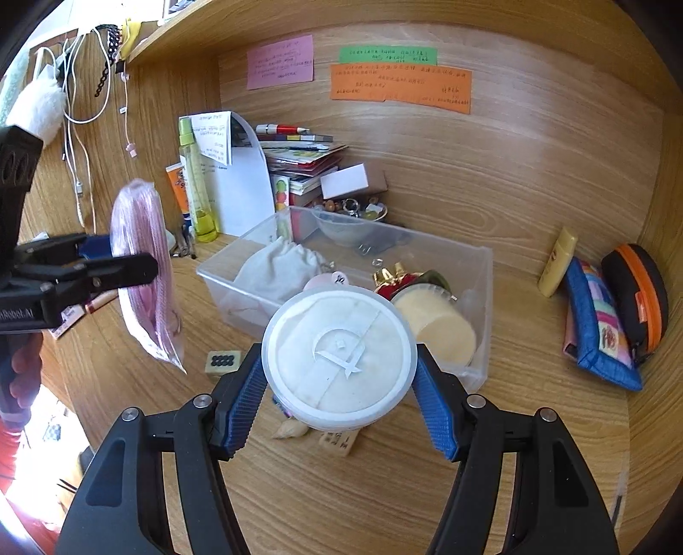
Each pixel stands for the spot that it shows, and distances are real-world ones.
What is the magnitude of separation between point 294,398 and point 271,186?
312 mm

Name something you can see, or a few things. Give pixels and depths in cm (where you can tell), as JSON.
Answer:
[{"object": "small yellow tube", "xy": [556, 262], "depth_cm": 26.0}, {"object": "blue-edged patchwork pouch", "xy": [597, 325]}, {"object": "white drawstring cloth pouch", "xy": [277, 267], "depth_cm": 26.7}, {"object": "clear rectangular plastic bin", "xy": [478, 277]}, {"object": "pale yellow round sponge", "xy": [435, 325], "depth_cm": 16.4}, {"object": "tall yellow-green spray bottle", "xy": [197, 188], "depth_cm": 35.9}]

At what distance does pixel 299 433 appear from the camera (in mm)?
174

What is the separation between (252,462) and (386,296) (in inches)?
7.70

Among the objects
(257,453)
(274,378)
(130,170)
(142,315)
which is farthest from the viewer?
(130,170)

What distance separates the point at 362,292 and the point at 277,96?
429 millimetres

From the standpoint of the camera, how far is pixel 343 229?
0.32 meters

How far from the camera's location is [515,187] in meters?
0.28

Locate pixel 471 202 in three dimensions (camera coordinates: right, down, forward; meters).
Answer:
(0.191, -0.116, 0.330)

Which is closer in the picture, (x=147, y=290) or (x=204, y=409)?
(x=204, y=409)

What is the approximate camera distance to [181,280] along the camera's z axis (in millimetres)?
334

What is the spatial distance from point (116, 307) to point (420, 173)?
1.602 ft

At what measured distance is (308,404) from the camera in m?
0.09

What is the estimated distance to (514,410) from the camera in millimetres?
180

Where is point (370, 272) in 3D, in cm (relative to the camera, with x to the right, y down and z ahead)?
(4.3, -1.5, 33.4)

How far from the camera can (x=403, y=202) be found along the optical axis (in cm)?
38.3

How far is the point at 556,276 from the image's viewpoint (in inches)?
10.48

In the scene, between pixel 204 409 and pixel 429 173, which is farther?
pixel 429 173
